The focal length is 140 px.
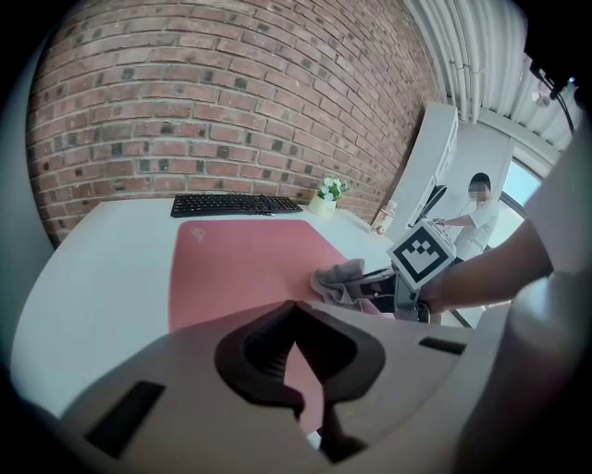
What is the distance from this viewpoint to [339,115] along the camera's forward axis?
1.663 feet

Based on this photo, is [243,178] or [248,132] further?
[243,178]

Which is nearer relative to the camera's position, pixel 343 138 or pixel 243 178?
pixel 243 178

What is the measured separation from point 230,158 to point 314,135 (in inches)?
14.29

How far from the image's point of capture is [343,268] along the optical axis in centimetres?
26.0

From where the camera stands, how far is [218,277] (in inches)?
8.41

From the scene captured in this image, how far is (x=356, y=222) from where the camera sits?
70.6 cm

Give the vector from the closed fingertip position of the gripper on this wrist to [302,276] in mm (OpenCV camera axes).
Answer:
(10, 32, 166)

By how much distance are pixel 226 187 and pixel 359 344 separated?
1.828 feet

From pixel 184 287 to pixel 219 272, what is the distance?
0.207 feet

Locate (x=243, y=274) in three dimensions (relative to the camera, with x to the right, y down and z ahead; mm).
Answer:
(-90, 72, 236)

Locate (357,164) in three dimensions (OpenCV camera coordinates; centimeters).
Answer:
(38.3, -42.4, 74.6)

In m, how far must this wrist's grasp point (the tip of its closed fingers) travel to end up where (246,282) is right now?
0.147

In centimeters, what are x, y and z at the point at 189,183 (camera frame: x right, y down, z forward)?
(-35.8, -17.3, 39.4)

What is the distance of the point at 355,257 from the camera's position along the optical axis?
1.300 feet

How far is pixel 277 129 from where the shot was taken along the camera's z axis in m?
0.440

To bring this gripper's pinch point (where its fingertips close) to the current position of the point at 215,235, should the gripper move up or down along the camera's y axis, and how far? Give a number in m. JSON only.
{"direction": "up", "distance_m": 0.051}

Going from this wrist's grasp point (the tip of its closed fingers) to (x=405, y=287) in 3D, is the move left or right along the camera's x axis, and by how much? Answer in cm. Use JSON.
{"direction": "right", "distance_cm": 13.5}

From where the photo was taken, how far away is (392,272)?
164 millimetres

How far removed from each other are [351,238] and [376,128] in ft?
2.359

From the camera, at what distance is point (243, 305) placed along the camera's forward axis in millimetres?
189

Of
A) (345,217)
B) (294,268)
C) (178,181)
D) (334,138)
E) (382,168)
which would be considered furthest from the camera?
(382,168)

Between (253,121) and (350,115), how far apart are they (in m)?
0.476

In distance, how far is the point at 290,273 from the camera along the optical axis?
0.895 feet

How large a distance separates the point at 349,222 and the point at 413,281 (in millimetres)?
549

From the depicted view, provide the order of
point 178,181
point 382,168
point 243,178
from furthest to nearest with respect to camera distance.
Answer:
point 382,168
point 243,178
point 178,181

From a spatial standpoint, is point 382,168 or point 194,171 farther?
point 382,168
